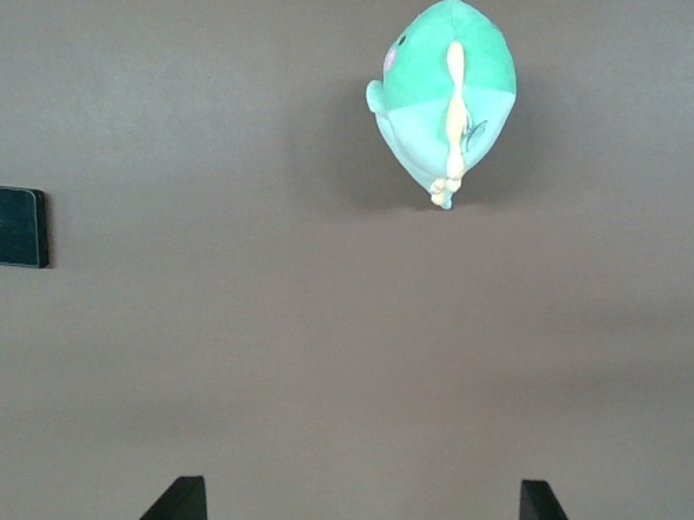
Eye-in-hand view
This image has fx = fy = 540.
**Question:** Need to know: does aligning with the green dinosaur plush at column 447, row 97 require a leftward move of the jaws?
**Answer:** No.

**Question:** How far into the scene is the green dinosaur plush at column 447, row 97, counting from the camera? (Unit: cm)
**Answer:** Around 37.9 cm.

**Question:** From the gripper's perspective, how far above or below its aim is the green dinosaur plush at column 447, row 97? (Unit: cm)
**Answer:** 17.7 cm up.

